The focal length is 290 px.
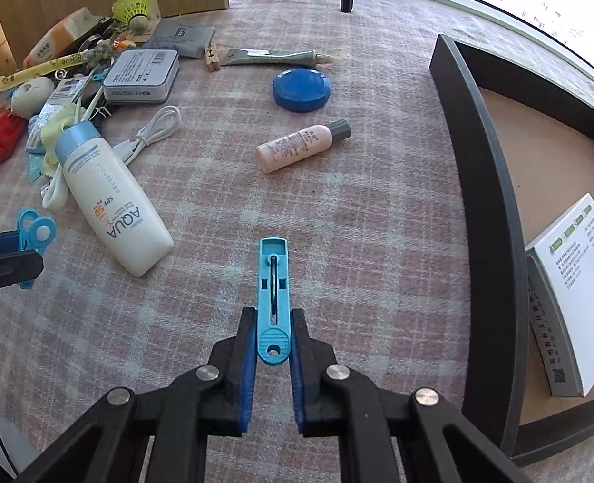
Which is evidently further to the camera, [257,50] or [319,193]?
[257,50]

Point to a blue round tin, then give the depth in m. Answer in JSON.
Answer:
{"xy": [302, 88], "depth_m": 0.227}

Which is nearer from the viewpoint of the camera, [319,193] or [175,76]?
[319,193]

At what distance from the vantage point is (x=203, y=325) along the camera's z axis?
171mm

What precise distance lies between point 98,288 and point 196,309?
0.274ft

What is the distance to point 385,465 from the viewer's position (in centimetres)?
4.6

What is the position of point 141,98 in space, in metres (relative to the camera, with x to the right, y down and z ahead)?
(-0.155, -0.146, 0.242)

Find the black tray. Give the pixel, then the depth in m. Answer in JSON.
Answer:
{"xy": [485, 218], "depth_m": 0.169}

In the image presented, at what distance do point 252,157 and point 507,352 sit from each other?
21.8 cm

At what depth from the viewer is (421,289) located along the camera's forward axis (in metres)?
0.177

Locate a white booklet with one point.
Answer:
(580, 294)

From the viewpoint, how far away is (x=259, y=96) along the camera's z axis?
9.46 inches

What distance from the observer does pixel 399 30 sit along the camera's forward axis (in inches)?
11.49

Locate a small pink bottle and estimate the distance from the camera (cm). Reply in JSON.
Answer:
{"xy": [299, 143], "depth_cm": 20.9}

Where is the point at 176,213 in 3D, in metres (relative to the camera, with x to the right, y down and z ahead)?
(-0.087, -0.020, 0.199)

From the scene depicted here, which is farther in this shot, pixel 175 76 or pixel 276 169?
pixel 175 76

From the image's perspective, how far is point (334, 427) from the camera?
0.215 ft

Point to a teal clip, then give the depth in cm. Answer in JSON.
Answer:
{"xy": [272, 298], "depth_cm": 12.0}

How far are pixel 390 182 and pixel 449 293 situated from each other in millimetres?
89

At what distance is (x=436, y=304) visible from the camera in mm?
173

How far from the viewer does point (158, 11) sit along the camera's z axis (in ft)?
1.035

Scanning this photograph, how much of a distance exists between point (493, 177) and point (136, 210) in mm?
247
